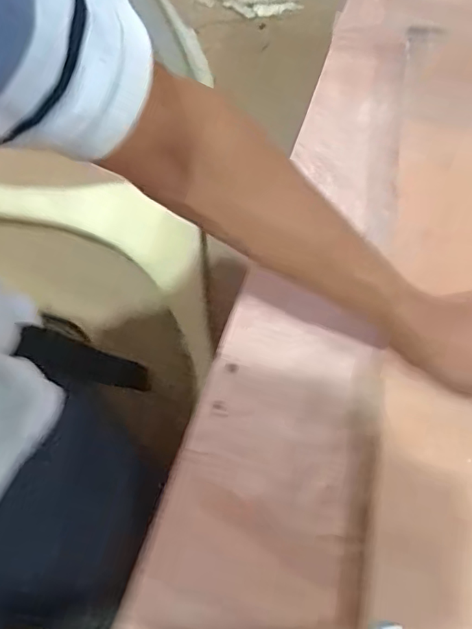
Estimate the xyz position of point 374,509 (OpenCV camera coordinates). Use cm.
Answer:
(11.6, 16.0, 43.4)

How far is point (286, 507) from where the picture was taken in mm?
451

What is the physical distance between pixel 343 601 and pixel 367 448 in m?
0.119

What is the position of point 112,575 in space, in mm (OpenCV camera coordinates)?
(-104, 224, 484)

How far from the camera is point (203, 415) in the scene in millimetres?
465

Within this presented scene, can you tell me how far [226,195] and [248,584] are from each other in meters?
0.325

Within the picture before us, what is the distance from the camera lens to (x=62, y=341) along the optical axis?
0.495m

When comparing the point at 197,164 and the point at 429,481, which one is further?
the point at 429,481

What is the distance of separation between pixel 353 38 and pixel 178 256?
370 millimetres

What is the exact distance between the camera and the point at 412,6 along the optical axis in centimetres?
50.5

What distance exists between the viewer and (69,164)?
70.0cm

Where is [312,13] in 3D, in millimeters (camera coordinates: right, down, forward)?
(126, -496, 798)

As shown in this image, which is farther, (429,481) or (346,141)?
(346,141)

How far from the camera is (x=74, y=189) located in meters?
0.729

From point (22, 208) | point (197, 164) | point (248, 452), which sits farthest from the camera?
point (22, 208)

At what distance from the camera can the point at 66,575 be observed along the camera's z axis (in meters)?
0.471

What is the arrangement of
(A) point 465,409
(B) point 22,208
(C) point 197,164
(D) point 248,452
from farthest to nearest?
(B) point 22,208 > (D) point 248,452 > (A) point 465,409 > (C) point 197,164

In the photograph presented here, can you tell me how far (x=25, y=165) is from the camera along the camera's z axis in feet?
2.319

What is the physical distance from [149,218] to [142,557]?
1.426 feet

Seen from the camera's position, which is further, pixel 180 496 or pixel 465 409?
pixel 180 496

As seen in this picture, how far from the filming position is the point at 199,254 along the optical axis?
73.0cm

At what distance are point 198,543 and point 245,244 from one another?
0.269 m

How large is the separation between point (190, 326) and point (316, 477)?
34.4 centimetres
